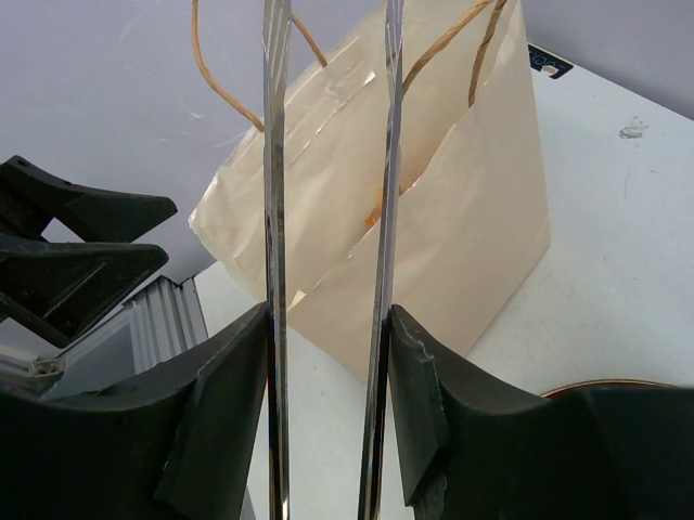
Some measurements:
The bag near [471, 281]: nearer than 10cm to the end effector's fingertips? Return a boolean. False
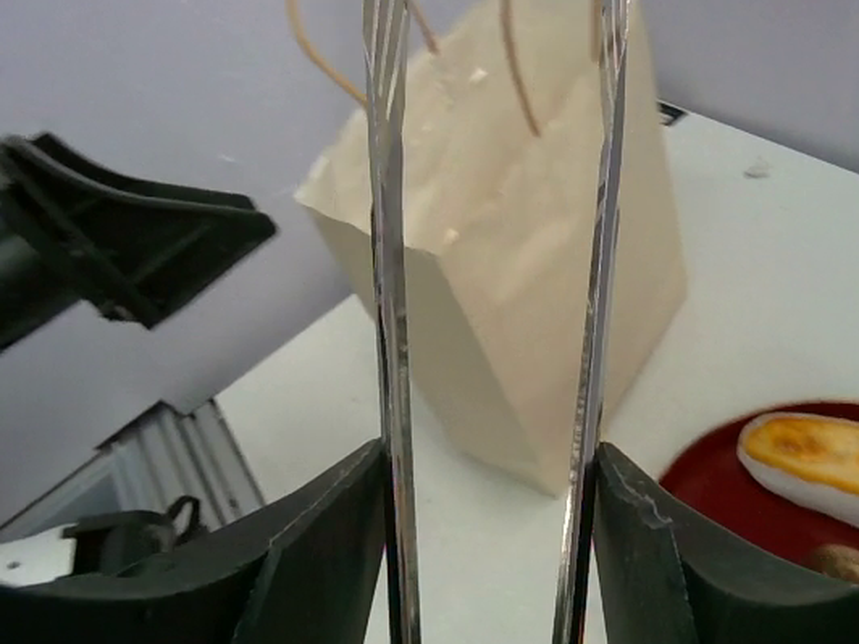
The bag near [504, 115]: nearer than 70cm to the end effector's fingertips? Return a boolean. True
